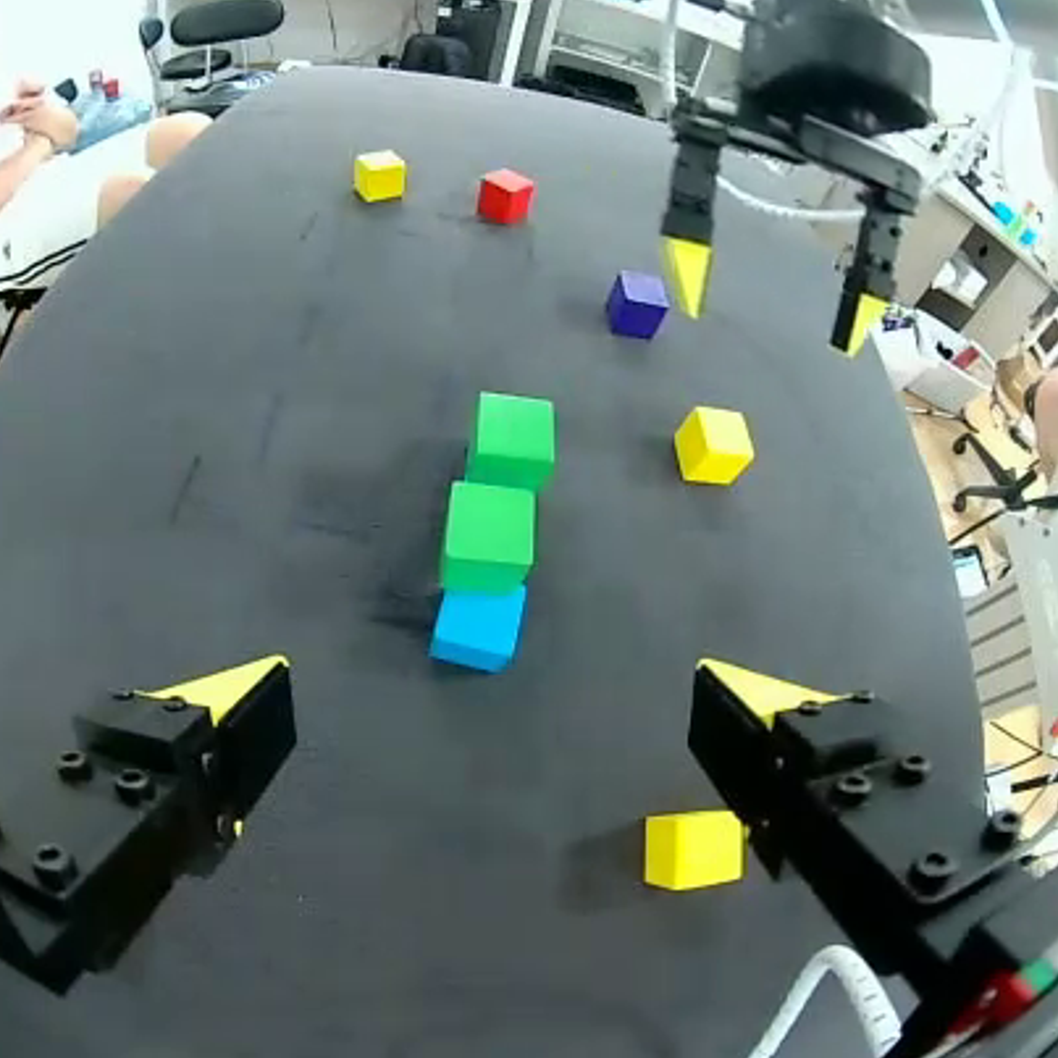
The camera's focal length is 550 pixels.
**How far from the red cube at (507, 192) is the green cube at (492, 518)? Round it. Reply in plain English.**
I'd say 29 cm.

**I'm about to grab the green cube at (492, 518). How wide is it? Round it. Reply in plain English.**
3 cm

**what depth is the small yellow cube at (379, 171) at
Round it. Reply in plain English.**
Close to 37 cm.

**At what distance from the camera does the green cube at (492, 518) appear? Round it. Reply in plain English.**
Looks like 19 cm.

